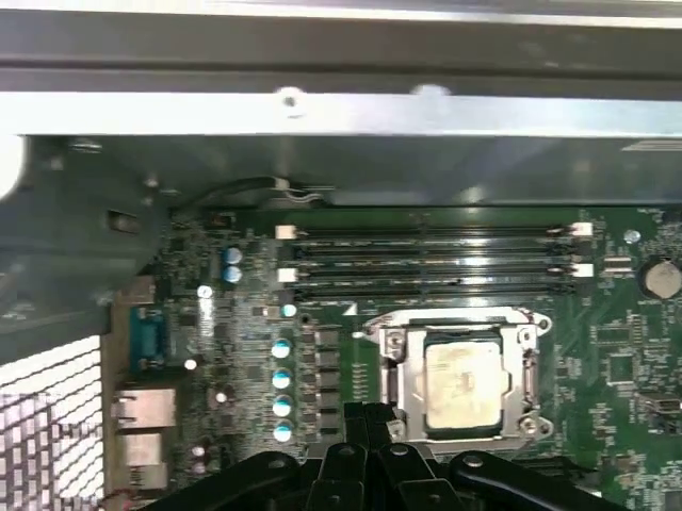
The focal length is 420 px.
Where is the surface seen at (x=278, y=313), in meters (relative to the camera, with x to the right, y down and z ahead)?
(-0.030, 0.027, 0.213)

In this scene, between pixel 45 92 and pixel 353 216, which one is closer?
pixel 45 92

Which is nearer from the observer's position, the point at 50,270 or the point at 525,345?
the point at 50,270

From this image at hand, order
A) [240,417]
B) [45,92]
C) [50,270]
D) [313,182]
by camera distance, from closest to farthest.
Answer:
[45,92] → [50,270] → [313,182] → [240,417]

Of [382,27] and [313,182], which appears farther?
[313,182]

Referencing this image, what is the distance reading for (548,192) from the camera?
185mm

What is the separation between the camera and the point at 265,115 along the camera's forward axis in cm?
6.7

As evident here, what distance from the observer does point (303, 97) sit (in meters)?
0.067

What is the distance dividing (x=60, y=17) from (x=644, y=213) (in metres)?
0.268

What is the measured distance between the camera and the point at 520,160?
0.431 ft

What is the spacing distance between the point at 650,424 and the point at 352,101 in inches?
10.26

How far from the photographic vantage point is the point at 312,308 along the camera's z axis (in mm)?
216

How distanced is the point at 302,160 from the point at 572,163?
0.088 m

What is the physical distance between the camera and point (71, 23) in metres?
0.064

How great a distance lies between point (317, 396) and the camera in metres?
0.212

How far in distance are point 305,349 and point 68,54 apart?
171mm

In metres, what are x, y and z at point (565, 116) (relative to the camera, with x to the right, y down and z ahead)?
(0.038, -0.024, 0.071)

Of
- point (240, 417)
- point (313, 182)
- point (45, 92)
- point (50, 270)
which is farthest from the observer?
point (240, 417)

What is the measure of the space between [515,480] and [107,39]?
0.121 m

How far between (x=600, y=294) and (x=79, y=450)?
0.255 metres

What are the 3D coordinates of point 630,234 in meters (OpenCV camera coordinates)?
(0.159, -0.014, 0.228)

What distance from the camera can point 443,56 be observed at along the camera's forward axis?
0.068 m

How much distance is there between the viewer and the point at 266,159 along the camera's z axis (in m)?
0.138
